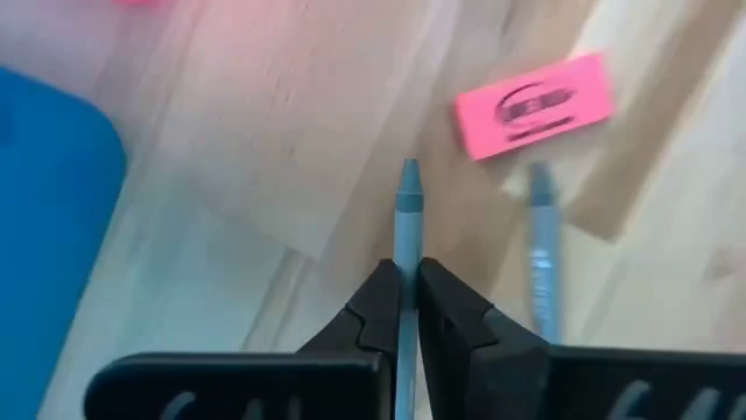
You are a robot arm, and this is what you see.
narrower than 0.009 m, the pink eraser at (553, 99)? No
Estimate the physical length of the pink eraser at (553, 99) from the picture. 0.048 m
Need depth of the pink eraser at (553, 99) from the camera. 0.116 m
